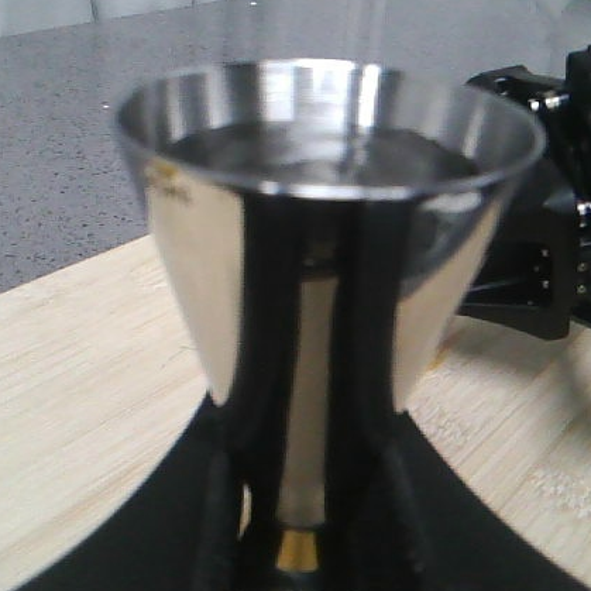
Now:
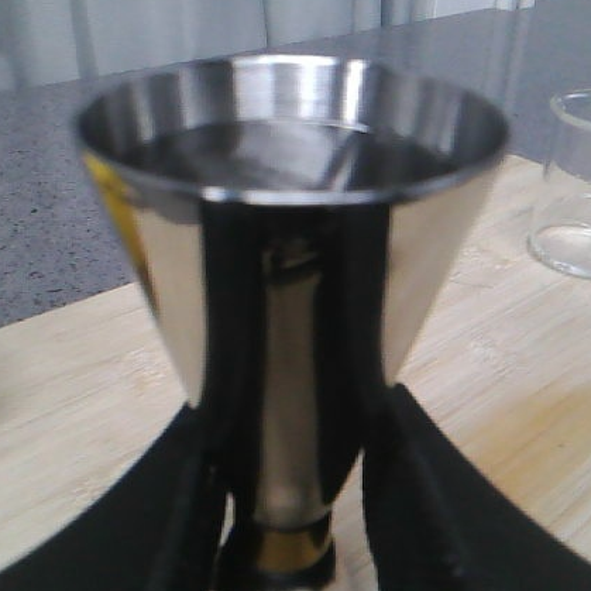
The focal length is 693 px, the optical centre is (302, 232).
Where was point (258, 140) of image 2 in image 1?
moved
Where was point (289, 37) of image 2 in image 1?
[119, 10]
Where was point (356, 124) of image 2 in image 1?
moved
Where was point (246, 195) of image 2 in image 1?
moved
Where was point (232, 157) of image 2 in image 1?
moved
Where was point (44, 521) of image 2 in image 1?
out of view
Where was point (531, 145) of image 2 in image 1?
hidden
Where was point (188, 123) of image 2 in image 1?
moved
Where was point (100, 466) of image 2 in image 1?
out of view
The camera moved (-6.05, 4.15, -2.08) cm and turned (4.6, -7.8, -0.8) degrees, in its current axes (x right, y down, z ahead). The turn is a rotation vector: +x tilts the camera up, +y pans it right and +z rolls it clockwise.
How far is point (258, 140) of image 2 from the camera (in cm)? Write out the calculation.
Same point in image 1: it moved, so can't triangulate
Depth by eye ≈ 9.4 cm
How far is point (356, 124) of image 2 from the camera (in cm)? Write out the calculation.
Same point in image 1: it moved, so can't triangulate
Depth by eye ≈ 9.6 cm
